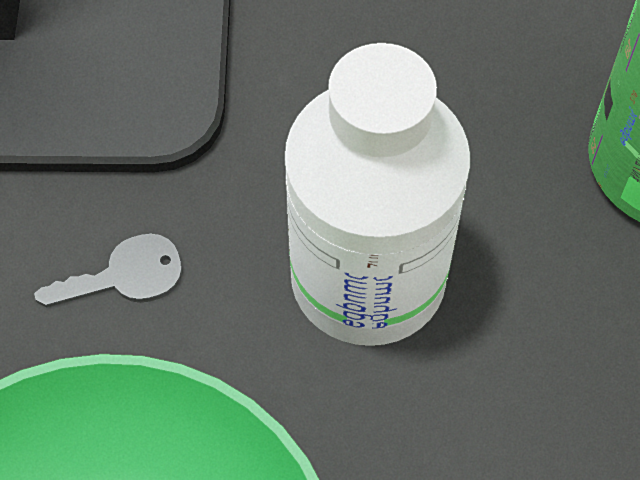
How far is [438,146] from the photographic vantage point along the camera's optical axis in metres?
0.376

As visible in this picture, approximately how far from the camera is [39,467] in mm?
416

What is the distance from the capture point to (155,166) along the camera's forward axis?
479 mm

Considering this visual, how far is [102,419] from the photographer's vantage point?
415 mm

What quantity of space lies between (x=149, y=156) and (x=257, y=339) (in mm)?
81

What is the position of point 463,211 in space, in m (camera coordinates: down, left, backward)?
(-0.011, -0.053, -0.477)

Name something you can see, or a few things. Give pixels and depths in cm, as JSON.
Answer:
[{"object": "key", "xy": [124, 274], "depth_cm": 46.1}]

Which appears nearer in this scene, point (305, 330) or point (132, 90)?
point (305, 330)

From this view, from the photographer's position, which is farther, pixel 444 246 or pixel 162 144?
pixel 162 144

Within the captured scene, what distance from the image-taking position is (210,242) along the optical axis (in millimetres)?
471

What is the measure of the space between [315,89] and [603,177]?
0.380ft

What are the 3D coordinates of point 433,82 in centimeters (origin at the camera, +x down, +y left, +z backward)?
(-4.4, -3.2, -36.1)

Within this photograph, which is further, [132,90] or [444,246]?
[132,90]

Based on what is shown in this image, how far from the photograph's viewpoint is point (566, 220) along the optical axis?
47.5 centimetres

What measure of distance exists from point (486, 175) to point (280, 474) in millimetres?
150

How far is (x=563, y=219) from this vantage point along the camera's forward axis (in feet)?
1.561

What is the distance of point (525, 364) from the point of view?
0.449 meters

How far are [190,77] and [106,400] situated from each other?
14.1 centimetres
